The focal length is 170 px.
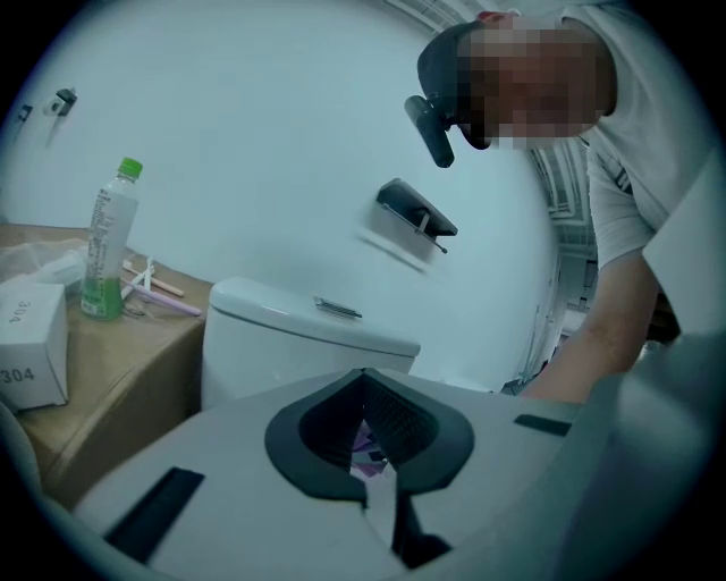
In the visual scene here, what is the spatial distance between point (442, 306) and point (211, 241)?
32.22 inches

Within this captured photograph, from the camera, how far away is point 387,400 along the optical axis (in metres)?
0.080

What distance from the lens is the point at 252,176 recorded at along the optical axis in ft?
1.137

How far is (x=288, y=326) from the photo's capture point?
215 millimetres

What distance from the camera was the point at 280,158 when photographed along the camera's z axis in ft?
1.188

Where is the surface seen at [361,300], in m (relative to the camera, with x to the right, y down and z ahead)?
(-0.005, 0.037, 0.524)

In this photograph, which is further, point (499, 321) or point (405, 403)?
point (499, 321)

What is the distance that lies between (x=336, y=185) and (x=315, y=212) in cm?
9.9

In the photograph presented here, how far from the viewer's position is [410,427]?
0.065m

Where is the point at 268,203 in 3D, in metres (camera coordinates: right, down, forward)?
(-0.240, -0.215, 0.378)

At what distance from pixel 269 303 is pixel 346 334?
0.118 m

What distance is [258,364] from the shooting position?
209mm

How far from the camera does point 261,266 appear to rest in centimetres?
40.3

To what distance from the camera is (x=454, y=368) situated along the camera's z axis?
0.813 m

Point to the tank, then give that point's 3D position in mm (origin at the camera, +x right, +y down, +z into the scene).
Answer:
[301,342], at (-86, 75, 226)

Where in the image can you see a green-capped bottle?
[111,244]

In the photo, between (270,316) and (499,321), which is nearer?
(270,316)

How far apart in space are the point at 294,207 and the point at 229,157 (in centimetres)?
22.9

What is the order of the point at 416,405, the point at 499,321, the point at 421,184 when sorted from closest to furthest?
the point at 416,405, the point at 421,184, the point at 499,321
